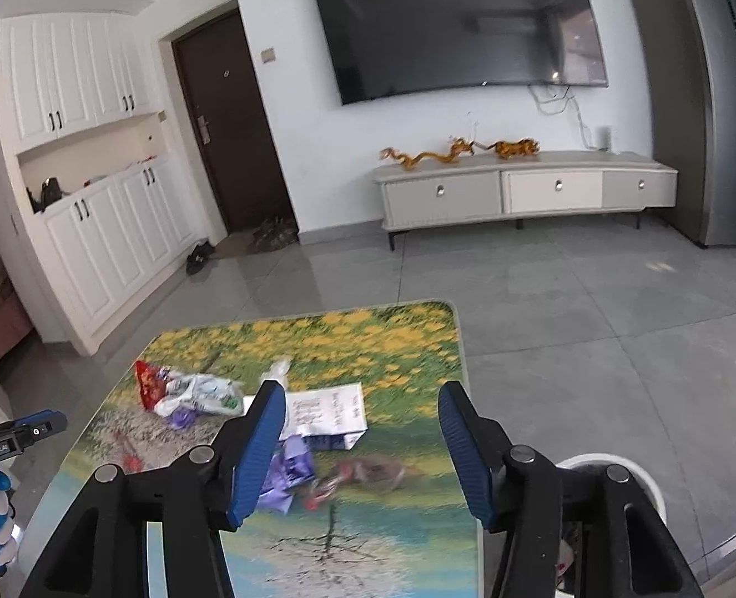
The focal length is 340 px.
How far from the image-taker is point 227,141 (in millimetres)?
2495

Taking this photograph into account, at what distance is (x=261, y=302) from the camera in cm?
168.0

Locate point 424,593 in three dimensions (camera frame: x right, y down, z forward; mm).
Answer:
(45, 225, 187)

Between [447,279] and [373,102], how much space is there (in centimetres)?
106.9

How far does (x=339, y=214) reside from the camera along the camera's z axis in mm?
2099

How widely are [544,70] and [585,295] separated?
125.7cm

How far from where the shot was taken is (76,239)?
1508 millimetres

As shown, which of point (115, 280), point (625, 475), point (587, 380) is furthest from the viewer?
point (115, 280)

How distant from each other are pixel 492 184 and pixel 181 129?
2.501m

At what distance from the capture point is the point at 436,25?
1.352m

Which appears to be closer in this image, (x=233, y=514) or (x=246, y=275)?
(x=233, y=514)

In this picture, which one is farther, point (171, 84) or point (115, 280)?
point (171, 84)

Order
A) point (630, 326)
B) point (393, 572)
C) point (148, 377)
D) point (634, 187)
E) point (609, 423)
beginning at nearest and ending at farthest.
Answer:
point (393, 572), point (148, 377), point (609, 423), point (630, 326), point (634, 187)

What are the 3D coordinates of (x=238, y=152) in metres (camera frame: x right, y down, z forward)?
(-1.076, -1.227, 2.533)

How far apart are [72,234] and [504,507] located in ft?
7.710

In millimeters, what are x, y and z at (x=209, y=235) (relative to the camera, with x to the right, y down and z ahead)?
(-1399, -563, 2772)

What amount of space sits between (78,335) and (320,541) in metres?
2.121

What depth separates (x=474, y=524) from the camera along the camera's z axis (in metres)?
0.230

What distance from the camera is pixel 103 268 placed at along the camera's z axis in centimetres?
172.6

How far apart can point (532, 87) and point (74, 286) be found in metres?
2.910

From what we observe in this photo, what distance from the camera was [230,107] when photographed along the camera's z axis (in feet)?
7.639

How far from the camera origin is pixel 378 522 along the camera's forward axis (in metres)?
0.253

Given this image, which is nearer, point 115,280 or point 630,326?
point 630,326
